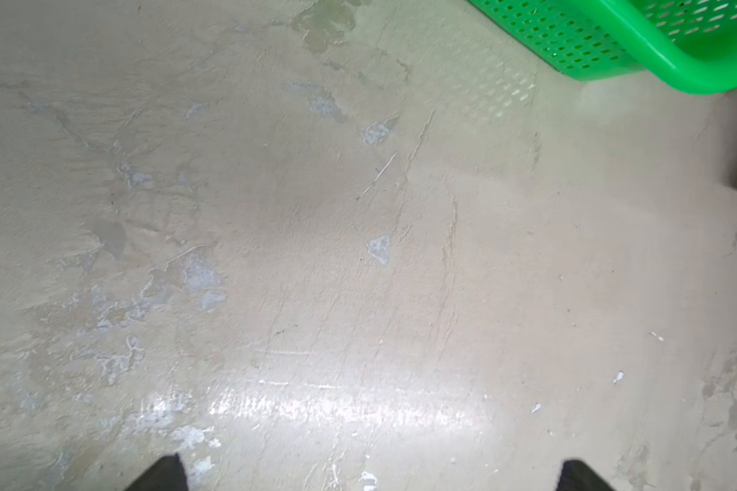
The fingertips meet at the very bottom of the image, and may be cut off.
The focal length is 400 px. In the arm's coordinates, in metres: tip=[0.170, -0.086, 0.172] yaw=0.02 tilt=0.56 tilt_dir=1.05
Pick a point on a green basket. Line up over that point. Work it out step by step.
Green basket: pixel (686, 9)
Going straight down, the gripper lands at: (305, 344)
Error right in the picture ~ 0.249 m
Error up in the picture ~ 0.208 m
Picture right, in the arm's axes = (cos(yaw), sin(yaw)) = (cos(0.02), sin(0.02)) = (1.000, 0.020)
Picture up, in the arm's axes = (-sin(yaw), cos(yaw)) = (-0.020, 1.000)
Move = error right * picture right + error up * picture up = 0.249 * (1.000, 0.020) + 0.208 * (-0.020, 1.000) = (0.245, 0.213) m
Target = tip + move = (0.170, -0.086) + (0.245, 0.213) = (0.415, 0.127) m
Length of the move = sqrt(0.245**2 + 0.213**2) = 0.325 m
Lined up to begin with (within 0.02 m)? 0.325 >= 0.02, so no
